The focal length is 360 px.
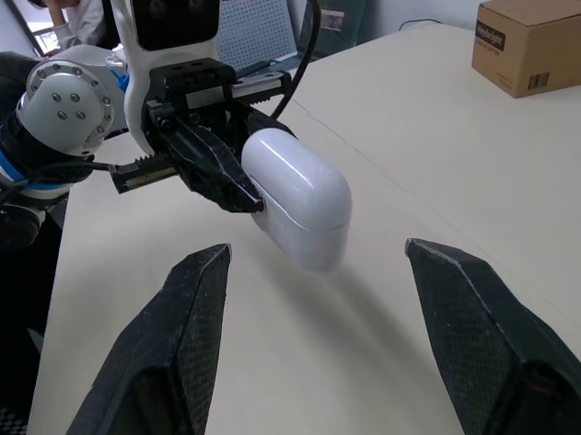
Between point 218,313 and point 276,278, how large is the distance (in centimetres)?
22.7

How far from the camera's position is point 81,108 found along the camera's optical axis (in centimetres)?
22.8

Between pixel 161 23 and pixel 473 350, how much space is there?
16.9 cm

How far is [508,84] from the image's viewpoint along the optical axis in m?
0.474

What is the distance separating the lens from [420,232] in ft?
1.048

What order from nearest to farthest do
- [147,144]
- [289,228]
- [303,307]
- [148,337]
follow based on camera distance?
[148,337]
[289,228]
[147,144]
[303,307]

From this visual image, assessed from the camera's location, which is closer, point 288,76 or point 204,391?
point 204,391

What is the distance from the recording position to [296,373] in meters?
0.243

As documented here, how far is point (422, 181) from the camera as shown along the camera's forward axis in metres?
0.377

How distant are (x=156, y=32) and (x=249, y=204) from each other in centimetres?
9.4

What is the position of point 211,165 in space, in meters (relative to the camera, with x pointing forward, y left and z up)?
(0.139, 0.031, 0.020)

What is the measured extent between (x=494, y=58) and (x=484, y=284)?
539mm

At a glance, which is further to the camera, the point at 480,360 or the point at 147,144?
the point at 147,144

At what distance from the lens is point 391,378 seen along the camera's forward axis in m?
0.228

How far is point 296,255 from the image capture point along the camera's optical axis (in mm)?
120

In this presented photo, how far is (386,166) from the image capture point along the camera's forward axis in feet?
1.349

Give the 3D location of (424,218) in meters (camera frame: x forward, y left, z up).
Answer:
(0.333, -0.125, -0.001)

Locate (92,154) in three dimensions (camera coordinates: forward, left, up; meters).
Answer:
(0.266, 0.148, 0.048)

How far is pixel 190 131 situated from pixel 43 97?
13.0 centimetres

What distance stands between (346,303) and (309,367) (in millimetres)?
58

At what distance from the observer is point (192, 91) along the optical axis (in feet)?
0.550

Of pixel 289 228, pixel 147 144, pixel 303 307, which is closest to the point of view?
pixel 289 228

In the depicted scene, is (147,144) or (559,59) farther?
(559,59)
